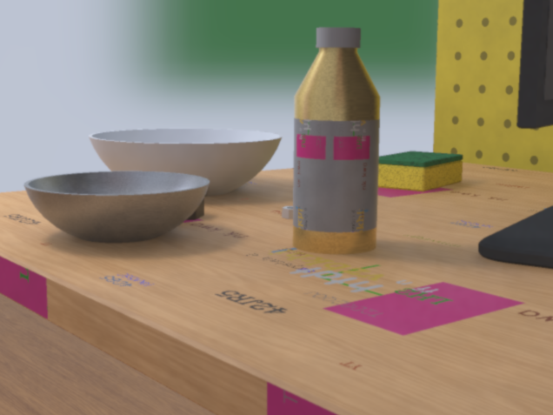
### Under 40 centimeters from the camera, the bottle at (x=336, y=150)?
No.

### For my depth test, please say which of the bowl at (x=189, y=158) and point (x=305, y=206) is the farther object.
bowl at (x=189, y=158)

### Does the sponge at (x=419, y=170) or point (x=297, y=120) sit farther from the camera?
sponge at (x=419, y=170)

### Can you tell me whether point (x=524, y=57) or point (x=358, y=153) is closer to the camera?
point (x=524, y=57)

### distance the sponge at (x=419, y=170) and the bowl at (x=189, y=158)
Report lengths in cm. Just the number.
24.4

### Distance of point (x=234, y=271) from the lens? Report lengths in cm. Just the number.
52.8

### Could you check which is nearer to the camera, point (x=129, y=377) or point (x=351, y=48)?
point (x=351, y=48)

